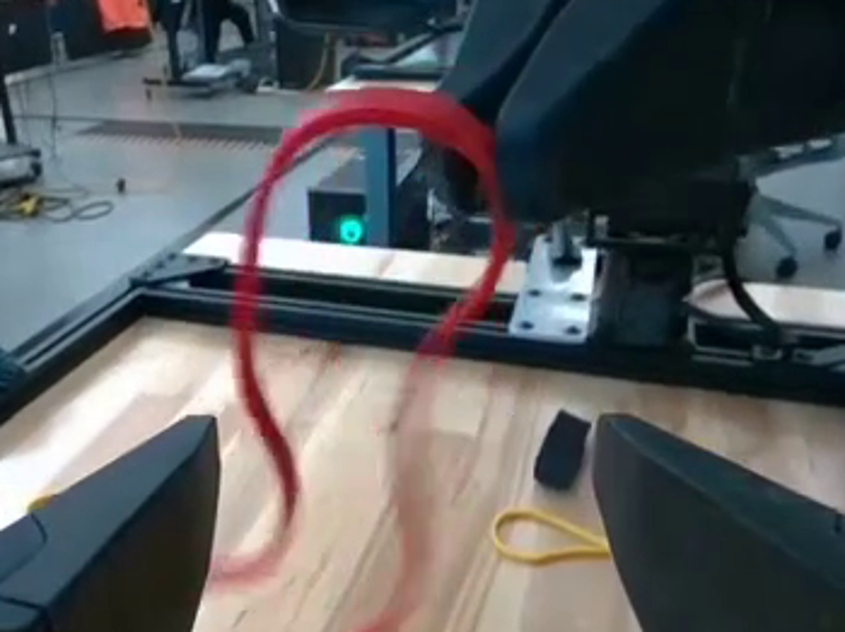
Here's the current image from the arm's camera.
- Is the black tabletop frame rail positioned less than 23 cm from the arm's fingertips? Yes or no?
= no
